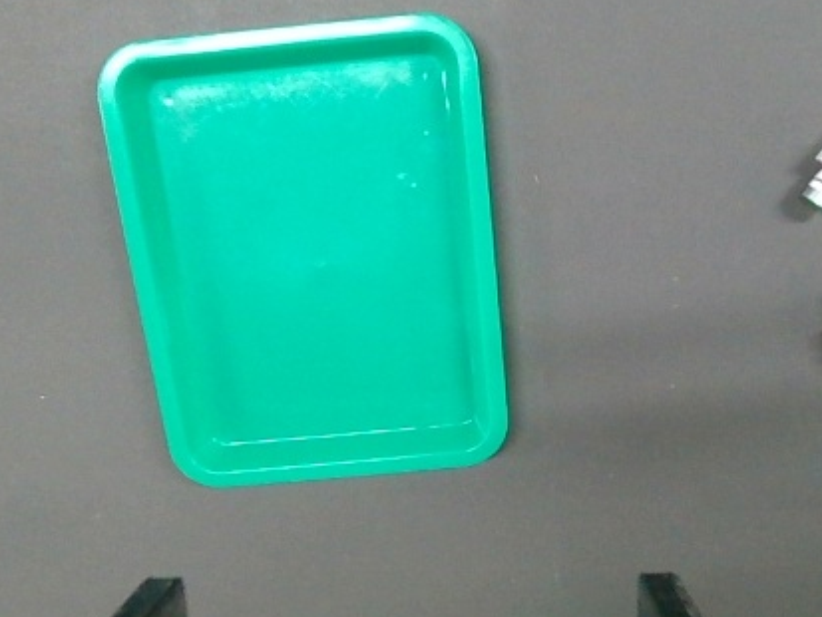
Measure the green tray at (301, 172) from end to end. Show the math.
Physical size ≈ 33.0 cm
Opposite edges: (284, 29), (324, 477)
Size in pixels = √((324 − 284)² + (477 − 29)²) = 450 px
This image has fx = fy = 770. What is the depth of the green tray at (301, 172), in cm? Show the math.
Distance = focal length × physical size ÷ size in pixels = 770 × 33.0 ÷ 450 = 56.5 cm
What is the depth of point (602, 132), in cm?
56.4
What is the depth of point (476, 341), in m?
0.58
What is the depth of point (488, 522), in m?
0.65
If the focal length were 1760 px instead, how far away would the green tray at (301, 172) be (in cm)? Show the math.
Distance = focal length × physical size ÷ size in pixels = 1760 × 33.0 ÷ 450 = 129.1 cm
